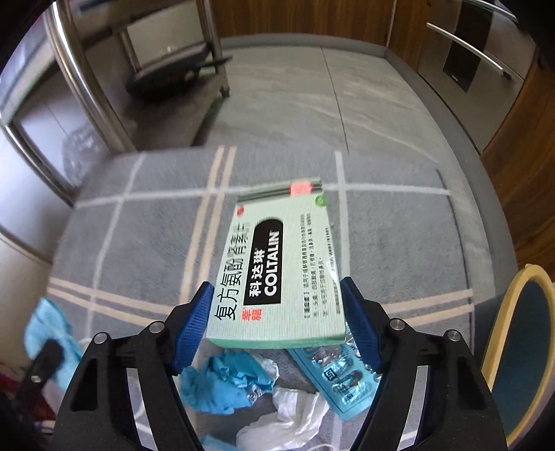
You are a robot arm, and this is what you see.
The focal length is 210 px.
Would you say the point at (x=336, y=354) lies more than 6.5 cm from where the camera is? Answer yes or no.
yes
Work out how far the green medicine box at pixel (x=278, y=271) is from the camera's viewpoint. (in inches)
~4.3 in
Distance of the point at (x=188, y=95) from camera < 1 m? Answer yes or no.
yes
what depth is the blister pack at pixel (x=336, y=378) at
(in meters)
~0.117 m
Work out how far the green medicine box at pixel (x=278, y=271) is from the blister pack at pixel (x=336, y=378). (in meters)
~0.092 m
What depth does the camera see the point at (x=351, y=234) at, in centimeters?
~17.5 cm
